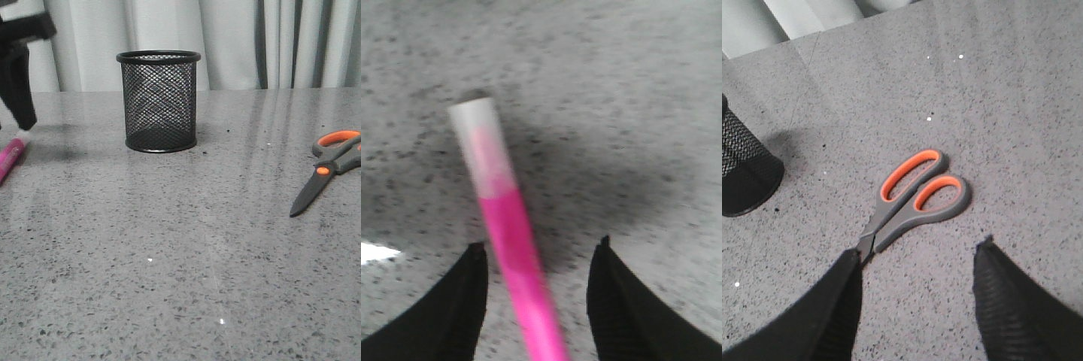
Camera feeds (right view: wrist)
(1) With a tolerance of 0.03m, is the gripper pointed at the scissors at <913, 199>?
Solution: No.
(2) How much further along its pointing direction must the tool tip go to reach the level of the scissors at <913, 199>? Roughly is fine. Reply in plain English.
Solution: Only counting the approach direction, the scissors at <913, 199> is forward of the fingertip plane by 18cm.
